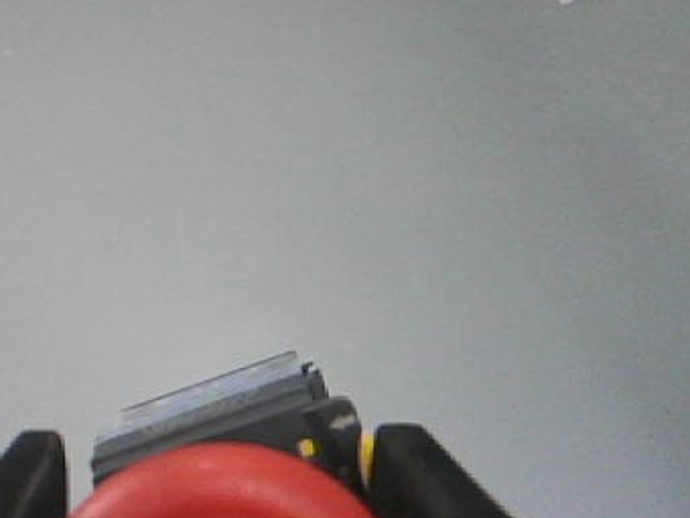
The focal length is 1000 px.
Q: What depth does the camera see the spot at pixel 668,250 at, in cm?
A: 144.1 cm
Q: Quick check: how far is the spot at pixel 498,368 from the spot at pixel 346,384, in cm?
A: 19.3 cm
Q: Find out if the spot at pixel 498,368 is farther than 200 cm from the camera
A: No
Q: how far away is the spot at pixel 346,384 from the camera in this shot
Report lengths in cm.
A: 129.7 cm
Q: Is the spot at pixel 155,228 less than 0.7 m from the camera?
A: No
